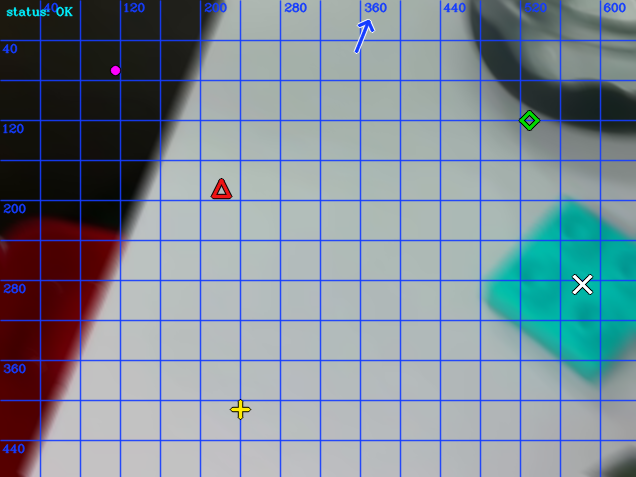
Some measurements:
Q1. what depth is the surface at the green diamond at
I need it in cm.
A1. approx. 26.3 cm

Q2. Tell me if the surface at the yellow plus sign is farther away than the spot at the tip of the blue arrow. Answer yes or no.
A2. no

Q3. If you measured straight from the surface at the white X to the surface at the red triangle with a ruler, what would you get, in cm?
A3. approx. 9.1 cm

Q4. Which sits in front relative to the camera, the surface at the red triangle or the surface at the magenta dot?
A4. the surface at the red triangle

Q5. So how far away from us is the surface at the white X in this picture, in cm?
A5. approx. 23.4 cm

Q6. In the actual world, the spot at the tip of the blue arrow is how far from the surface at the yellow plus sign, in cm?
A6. approx. 11.4 cm

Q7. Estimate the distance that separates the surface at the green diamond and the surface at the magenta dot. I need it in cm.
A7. approx. 77.2 cm

